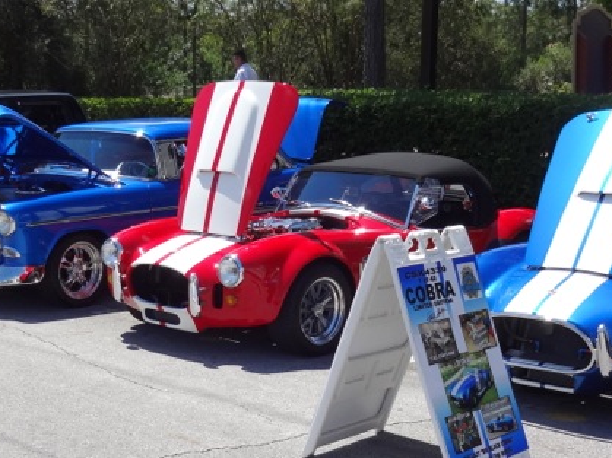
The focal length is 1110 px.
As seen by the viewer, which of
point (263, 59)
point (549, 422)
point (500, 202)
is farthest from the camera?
point (263, 59)

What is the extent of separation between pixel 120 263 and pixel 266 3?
19.9 m

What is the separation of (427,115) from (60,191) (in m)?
5.41

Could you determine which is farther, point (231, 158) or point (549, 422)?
point (231, 158)

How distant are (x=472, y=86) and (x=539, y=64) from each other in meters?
12.9

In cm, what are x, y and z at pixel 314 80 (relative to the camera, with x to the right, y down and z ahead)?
(22, -374, 2796)

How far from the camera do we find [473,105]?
12939 mm

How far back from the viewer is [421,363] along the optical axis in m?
4.93

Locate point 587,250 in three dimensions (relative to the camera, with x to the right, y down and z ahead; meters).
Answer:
(1.68, 0.13, 6.68)

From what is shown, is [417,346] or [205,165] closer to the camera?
[417,346]

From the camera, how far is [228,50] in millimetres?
28597

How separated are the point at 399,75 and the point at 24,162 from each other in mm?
20351

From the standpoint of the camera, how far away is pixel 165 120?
1068 cm

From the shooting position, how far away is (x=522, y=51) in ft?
153

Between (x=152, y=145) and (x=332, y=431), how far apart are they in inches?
198

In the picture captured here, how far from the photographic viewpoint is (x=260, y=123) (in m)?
8.31

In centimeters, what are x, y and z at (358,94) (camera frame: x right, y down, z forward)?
(68, -175, 1437)

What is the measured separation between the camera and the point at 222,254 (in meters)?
7.60

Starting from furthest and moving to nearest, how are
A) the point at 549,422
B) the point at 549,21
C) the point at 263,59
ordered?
the point at 549,21 → the point at 263,59 → the point at 549,422

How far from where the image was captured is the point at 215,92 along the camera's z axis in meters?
8.74

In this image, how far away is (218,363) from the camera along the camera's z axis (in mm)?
7365

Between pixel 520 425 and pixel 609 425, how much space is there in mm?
1133
